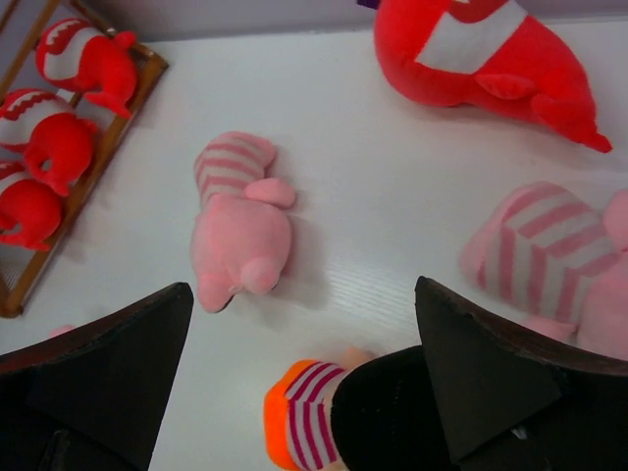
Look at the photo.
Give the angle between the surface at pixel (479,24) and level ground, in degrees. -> 35°.
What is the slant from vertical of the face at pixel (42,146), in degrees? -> 67°.
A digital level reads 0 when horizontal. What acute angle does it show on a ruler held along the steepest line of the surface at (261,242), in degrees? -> 48°.
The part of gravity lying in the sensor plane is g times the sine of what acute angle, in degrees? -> 32°.
